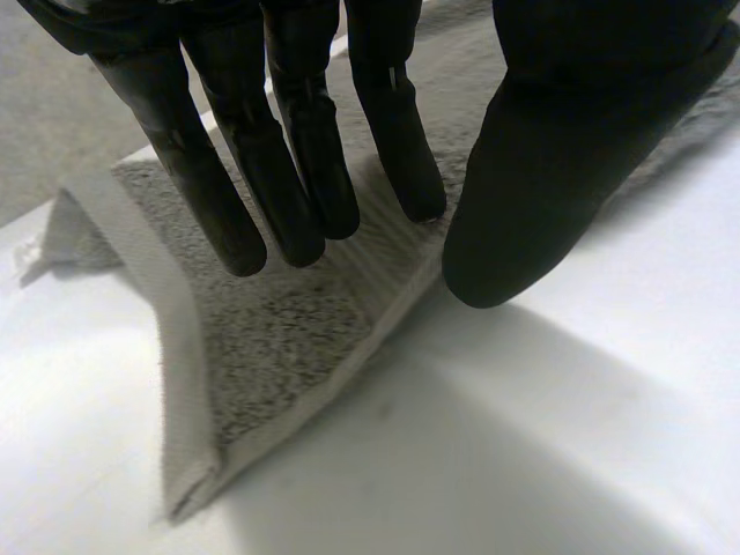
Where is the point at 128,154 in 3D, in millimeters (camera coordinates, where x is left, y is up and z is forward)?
(312, 164, 581)

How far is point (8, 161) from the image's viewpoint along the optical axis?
51.8 cm

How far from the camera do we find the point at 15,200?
0.531 metres

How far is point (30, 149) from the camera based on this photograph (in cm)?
52.5

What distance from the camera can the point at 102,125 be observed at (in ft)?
1.825

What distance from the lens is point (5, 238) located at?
0.499 metres

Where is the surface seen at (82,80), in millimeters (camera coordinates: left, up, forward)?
(340, 237, 530)

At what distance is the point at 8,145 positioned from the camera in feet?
1.683

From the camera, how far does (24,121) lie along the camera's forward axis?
0.514 m

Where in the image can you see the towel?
[266, 347]

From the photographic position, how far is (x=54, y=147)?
0.537m

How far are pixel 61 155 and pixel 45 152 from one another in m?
0.016
